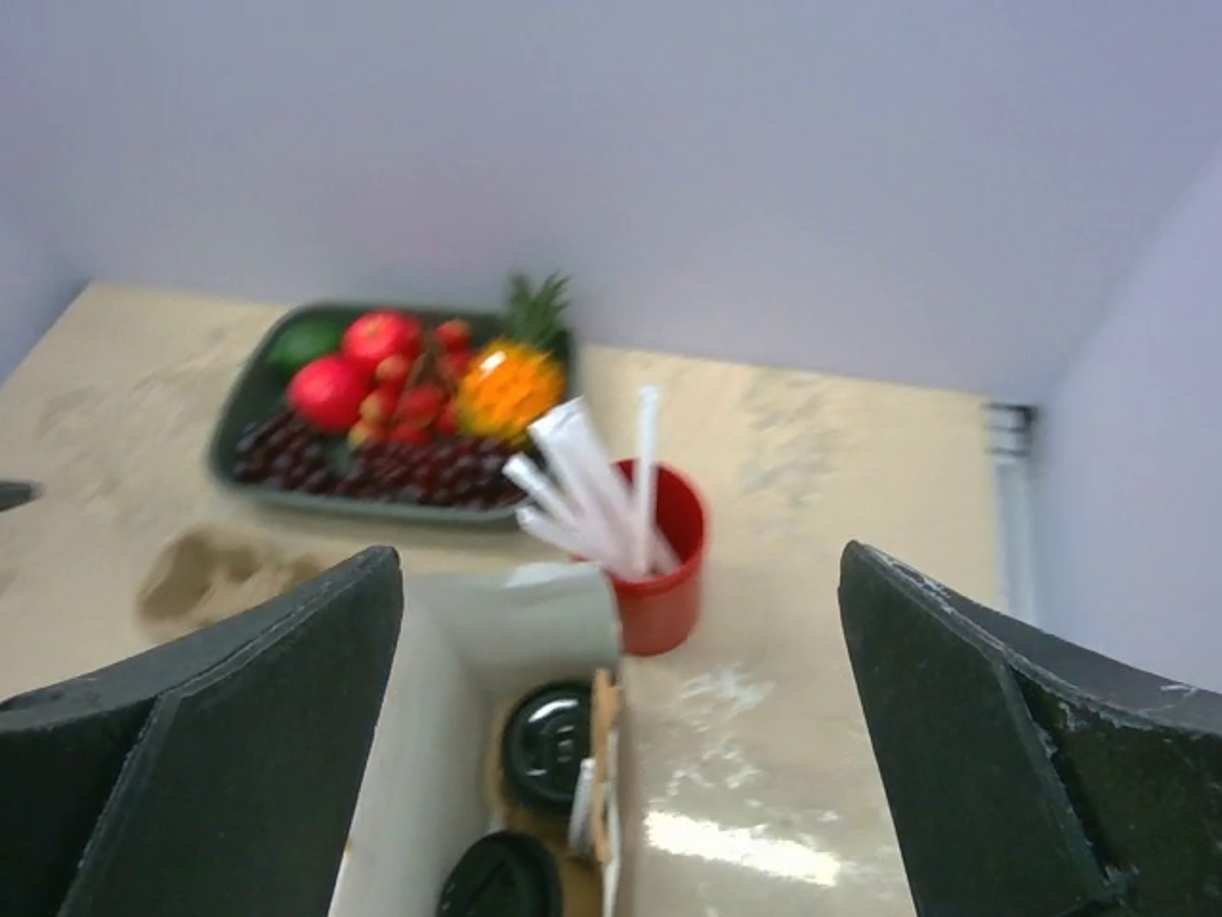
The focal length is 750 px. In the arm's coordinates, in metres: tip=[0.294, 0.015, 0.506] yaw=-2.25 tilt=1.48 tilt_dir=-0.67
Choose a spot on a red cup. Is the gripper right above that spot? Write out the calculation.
Red cup: pixel (659, 610)
Spot straight below the gripper: (674, 868)
Gap right in the picture ≈ -0.003 m
Gap up in the picture ≈ 0.163 m
Picture right, in the arm's axes = (cos(yaw), sin(yaw)) = (cos(-2.25), sin(-2.25)) = (-0.628, -0.778)
Picture up, in the arm's axes = (-sin(yaw), cos(yaw)) = (0.778, -0.628)
Move = gap right × picture right + gap up × picture up = -0.003 × (-0.628, -0.778) + 0.163 × (0.778, -0.628) = (0.129, -0.100) m
Target = tip + move = (0.294, 0.015) + (0.129, -0.100) = (0.423, -0.085) m
Length of the move = √(0.129² + (-0.100)²) = 0.163 m
Lined up (within 0.02 m)? 0.163 ≥ 0.02, so no
